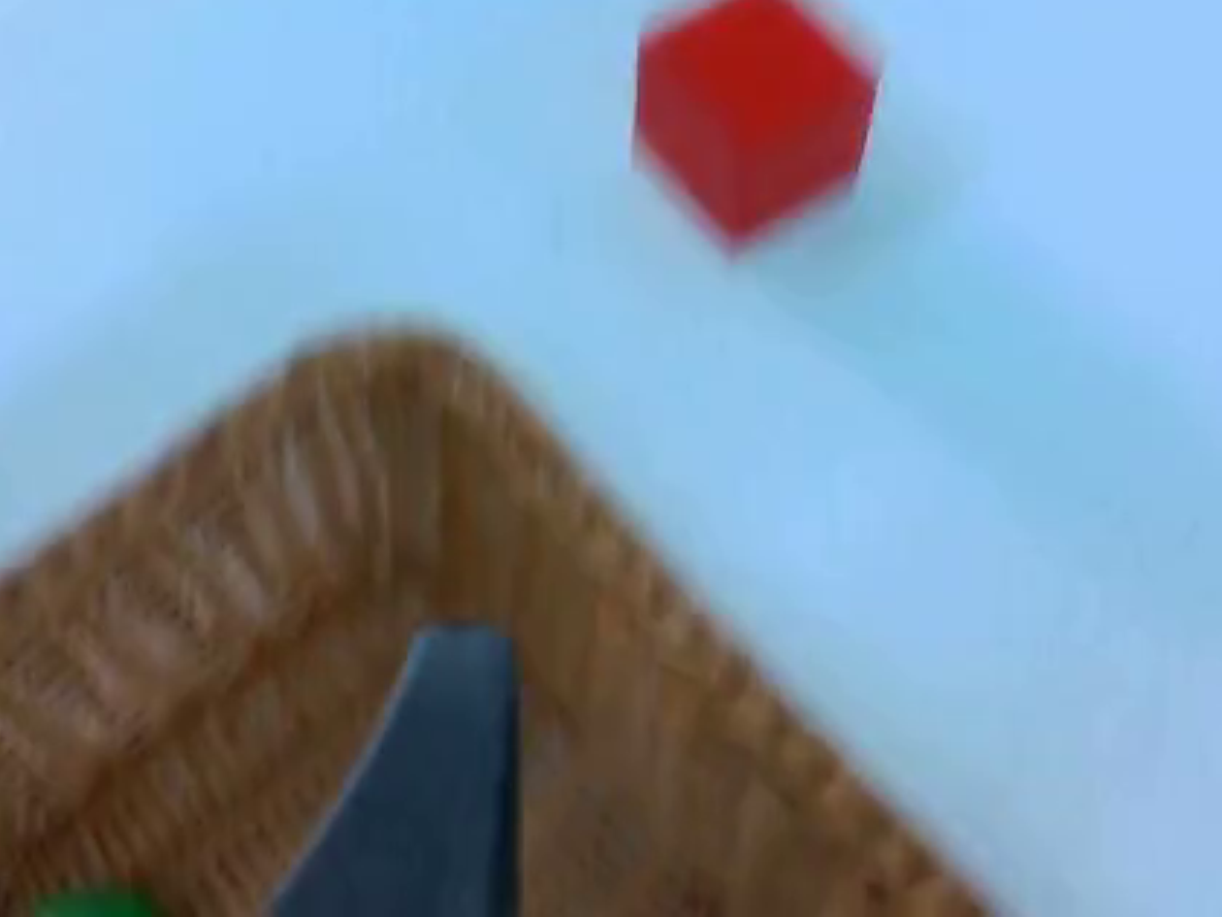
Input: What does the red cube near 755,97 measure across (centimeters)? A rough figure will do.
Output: 6 cm
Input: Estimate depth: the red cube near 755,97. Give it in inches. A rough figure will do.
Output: 19 in
